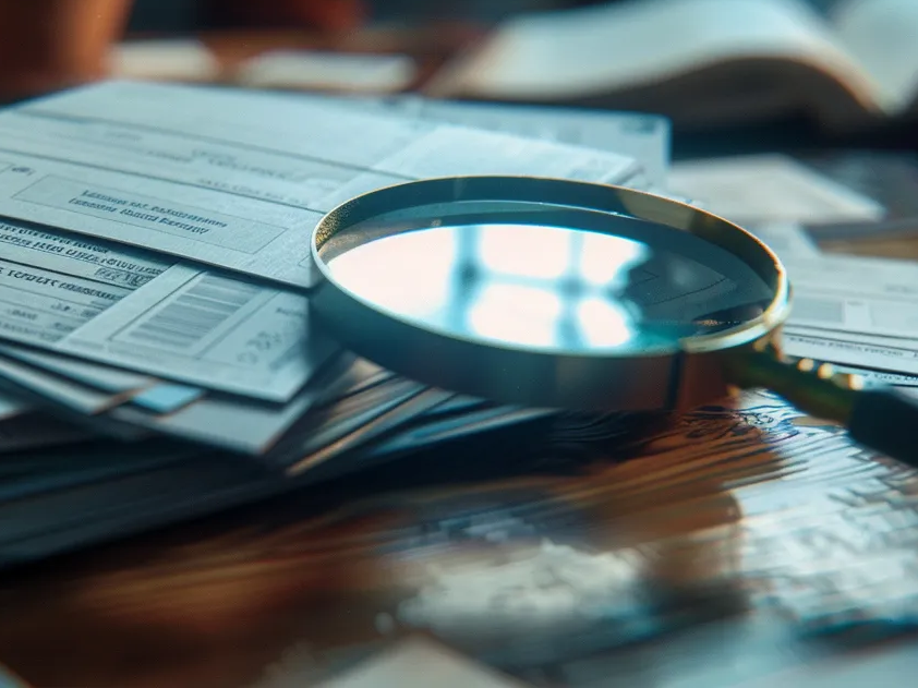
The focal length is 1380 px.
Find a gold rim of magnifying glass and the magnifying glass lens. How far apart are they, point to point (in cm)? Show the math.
Gold rim of magnifying glass: at (540, 362), depth ≈ 23.2 cm
Magnifying glass lens: at (547, 276), depth ≈ 27.6 cm
Offset in the image plane ≈ 1.8 cm
Depth offset = 27.6 - 23.2 = 4.4 cm
Total distance = √(offset in the image plane² + depth offset²) = √(1.8² + 4.4²) = 4.8 cm
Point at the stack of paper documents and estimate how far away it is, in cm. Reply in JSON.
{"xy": [84, 317], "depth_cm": 25.1}
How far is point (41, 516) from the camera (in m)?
0.233
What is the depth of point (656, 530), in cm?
24.4
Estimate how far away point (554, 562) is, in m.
0.235
